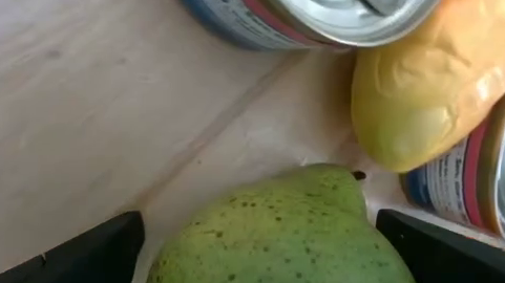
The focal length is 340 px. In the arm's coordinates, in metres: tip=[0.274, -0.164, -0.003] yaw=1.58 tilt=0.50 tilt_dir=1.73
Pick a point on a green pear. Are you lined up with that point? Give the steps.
Green pear: pixel (280, 259)
Spot straight below the gripper: (256, 222)
Offset right in the image ≈ -0.017 m (measured parallel to the ground, though from here the point appears right of the landing spot)
Offset up in the image ≈ 0.010 m (measured parallel to the ground, though from here the point appears below the landing spot)
Image right, in the arm's axes = (cos(yaw), sin(yaw)) = (cos(1.58), sin(1.58)) = (-0.009, 1.000)
Image up, in the arm's axes = (-sin(yaw), cos(yaw)) = (-1.000, -0.009)
Move = offset right × image right + offset up × image up = -0.017 × (-0.009, 1.000) + 0.010 × (-1.000, -0.009) = (-0.010, -0.017) m
Target = tip + move = (0.274, -0.164) + (-0.010, -0.017) = (0.264, -0.181) m
Length of the move = √((-0.010)² + (-0.017)²) = 0.01972 m
Lined up (within 0.02 m)? 0.01972 < 0.02, so yes
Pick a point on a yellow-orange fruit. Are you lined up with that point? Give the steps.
Yellow-orange fruit: pixel (448, 75)
Spot straight below the gripper: (256, 222)
Offset right in the image ≈ 0.054 m
Offset up in the image ≈ 0.046 m
Image right, in the arm's axes = (cos(yaw), sin(yaw)) = (cos(1.58), sin(1.58)) = (-0.009, 1.000)
Image up, in the arm's axes = (-sin(yaw), cos(yaw)) = (-1.000, -0.009)
Move = offset right × image right + offset up × image up = 0.054 × (-0.009, 1.000) + 0.046 × (-1.000, -0.009) = (-0.046, 0.054) m
Target = tip + move = (0.274, -0.164) + (-0.046, 0.054) = (0.228, -0.110) m
Length of the move = √((-0.046)² + 0.054²) = 0.071 m
Lined up (within 0.02 m)? 0.071 ≥ 0.02, so no
